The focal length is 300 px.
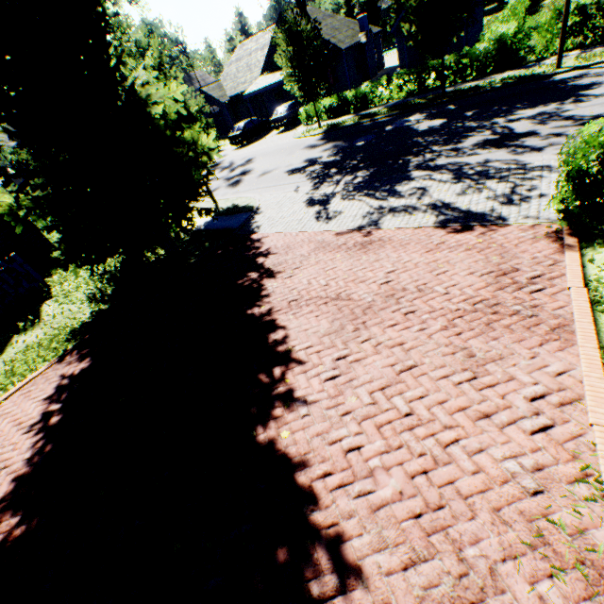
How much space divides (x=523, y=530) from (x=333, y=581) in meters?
1.70

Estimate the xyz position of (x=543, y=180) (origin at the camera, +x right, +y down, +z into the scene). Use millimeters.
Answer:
(6032, -3034, 7555)

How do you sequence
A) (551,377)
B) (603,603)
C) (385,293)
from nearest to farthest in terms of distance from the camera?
(603,603) → (551,377) → (385,293)

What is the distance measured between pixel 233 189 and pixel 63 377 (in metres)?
13.4

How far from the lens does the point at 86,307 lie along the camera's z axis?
9789mm

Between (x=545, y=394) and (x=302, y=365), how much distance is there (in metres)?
3.17

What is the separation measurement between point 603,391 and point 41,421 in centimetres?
865

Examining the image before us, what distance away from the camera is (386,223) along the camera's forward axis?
8.66 meters

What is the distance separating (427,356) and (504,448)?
1.50 meters

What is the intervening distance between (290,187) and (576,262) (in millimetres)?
11282

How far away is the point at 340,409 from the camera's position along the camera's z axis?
161 inches

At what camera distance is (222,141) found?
34.9 m

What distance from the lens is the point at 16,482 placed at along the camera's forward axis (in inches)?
183

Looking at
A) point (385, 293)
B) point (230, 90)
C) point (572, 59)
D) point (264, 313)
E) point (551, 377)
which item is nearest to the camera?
point (551, 377)

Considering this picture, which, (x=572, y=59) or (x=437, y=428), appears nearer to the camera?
(x=437, y=428)

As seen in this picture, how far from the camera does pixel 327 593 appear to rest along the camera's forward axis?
8.58 feet

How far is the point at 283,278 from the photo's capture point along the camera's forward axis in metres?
7.70

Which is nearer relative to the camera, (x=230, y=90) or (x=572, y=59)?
(x=572, y=59)

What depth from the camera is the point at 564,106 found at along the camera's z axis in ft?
34.6

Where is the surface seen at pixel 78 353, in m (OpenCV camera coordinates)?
(-5.51, 1.27, 7.46)

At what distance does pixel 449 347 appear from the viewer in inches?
175

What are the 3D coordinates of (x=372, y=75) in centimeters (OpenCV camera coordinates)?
(744, -2393, 3197)
